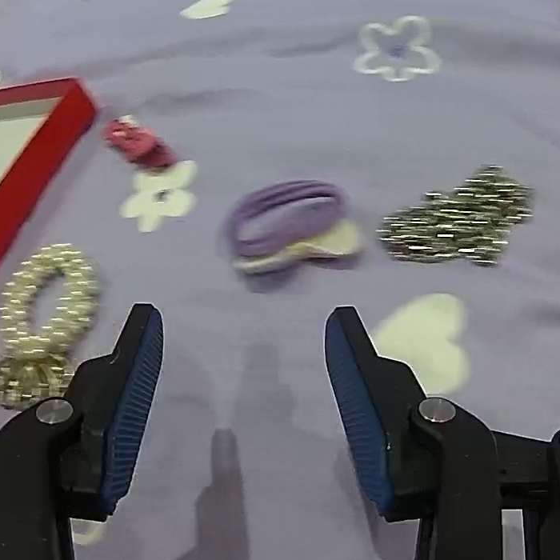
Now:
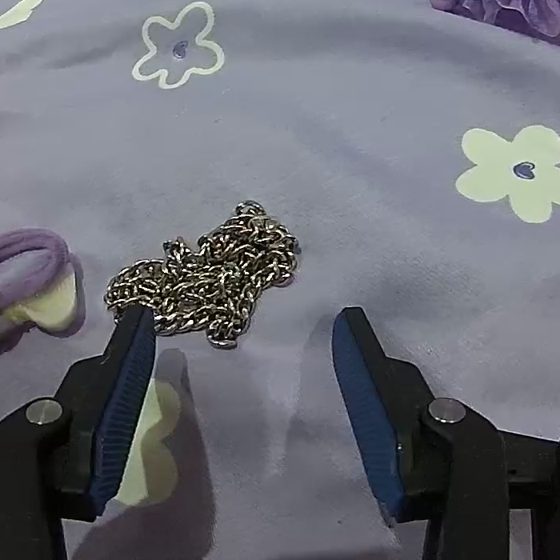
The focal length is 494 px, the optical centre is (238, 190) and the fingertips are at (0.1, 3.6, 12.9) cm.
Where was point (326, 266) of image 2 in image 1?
[555, 209]
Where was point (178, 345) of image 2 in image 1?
[451, 265]
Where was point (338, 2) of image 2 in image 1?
[521, 28]
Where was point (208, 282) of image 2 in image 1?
[467, 221]
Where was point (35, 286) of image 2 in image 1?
[317, 226]
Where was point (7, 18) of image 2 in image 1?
[198, 10]
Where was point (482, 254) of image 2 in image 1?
out of view
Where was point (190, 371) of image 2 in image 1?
[465, 285]
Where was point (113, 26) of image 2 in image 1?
[329, 27]
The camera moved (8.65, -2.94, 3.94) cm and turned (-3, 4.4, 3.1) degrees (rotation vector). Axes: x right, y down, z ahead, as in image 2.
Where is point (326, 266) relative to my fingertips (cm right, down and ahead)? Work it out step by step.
In image 1: (555, 209)
Lens distortion: too large to triangulate
Estimated depth ≈ 13.7 cm
Right of the camera = (x − centre x) × depth ÷ focal length = (326 − 238) × 13.7 ÷ 494 = 2.4 cm
Down from the camera = (y − centre y) × depth ÷ focal length = (266 − 190) × 13.7 ÷ 494 = 2.1 cm
From the fingertips = (right, down, depth) − fingertips = (2.4, 2.1, 13.7) − (0.1, 3.6, 12.9) = (2.3, -1.5, 0.8) cm
Would closing now pinch that exact spot? maybe
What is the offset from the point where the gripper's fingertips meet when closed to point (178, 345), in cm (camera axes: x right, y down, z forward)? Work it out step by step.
In image 1: (451, 265)
Lens distortion: too large to triangulate
Estimated depth ≈ 13.9 cm
Right of the camera ≈ -1.8 cm
Down from the camera ≈ 4.5 cm
From the fingertips = (right, down, depth) − fingertips = (-1.8, 4.5, 13.9) − (0.1, 3.6, 12.9) = (-1.9, 0.9, 1.0) cm
Would closing now pinch that exact spot? maybe
